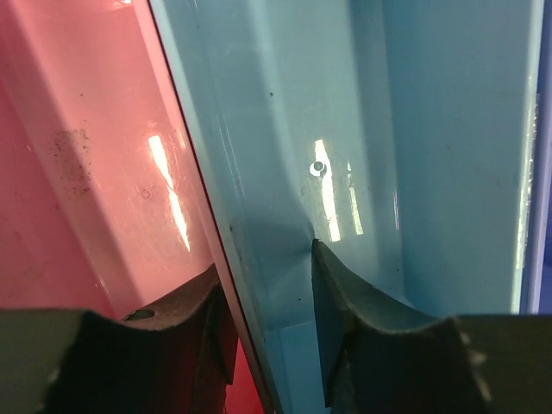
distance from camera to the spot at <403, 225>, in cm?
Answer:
14.9cm.
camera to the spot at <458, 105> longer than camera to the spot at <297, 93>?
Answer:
No.
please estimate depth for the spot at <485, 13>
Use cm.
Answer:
7.8cm.
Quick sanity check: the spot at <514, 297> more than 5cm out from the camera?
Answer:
Yes.
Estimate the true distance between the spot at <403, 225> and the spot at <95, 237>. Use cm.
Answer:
13.2cm.
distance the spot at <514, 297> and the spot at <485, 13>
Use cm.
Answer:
7.2cm.
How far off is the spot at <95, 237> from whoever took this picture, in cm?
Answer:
14.0cm.
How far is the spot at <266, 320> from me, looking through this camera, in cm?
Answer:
15.7cm.
